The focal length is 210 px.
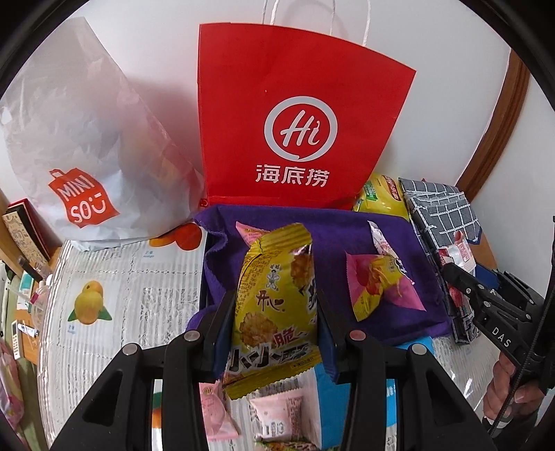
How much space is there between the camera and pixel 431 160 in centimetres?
39.3

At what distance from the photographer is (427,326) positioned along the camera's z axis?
0.752 ft

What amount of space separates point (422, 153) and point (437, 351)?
1.358ft

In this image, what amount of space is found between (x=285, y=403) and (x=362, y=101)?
323 mm

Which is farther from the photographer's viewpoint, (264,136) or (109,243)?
(109,243)

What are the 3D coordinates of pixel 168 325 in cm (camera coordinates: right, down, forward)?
(-12.3, 9.9, 21.3)

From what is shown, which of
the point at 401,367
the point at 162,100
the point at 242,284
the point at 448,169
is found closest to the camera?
the point at 401,367

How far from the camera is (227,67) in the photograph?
14.6cm

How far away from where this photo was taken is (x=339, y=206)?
1.033ft

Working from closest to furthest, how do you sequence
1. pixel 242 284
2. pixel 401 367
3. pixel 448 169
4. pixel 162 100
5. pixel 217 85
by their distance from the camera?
1. pixel 401 367
2. pixel 242 284
3. pixel 217 85
4. pixel 162 100
5. pixel 448 169

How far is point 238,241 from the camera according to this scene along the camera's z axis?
294mm

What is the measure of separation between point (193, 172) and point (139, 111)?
0.436 ft

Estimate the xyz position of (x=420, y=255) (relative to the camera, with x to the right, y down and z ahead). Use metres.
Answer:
(0.239, 0.023, 0.289)

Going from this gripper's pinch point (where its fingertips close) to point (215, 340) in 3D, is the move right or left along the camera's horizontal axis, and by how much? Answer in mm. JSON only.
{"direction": "left", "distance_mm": 22}

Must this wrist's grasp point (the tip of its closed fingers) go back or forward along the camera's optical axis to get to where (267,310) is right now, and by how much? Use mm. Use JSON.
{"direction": "back", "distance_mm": 44}

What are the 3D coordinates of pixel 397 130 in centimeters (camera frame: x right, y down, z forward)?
(24.7, -22.0, 33.3)

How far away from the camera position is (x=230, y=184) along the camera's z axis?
268mm

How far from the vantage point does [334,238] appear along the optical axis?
31.9 centimetres

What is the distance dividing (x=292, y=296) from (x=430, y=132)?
49.4 centimetres

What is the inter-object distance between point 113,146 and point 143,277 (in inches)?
6.68

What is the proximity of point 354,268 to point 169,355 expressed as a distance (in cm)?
26.6

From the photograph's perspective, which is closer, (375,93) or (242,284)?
(242,284)

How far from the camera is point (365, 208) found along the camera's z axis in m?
0.333

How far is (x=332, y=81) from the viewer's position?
165 mm

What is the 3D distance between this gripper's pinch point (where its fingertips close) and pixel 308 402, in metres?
0.124

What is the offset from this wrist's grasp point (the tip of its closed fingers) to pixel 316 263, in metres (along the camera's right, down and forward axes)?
(0.058, -0.003, 0.160)
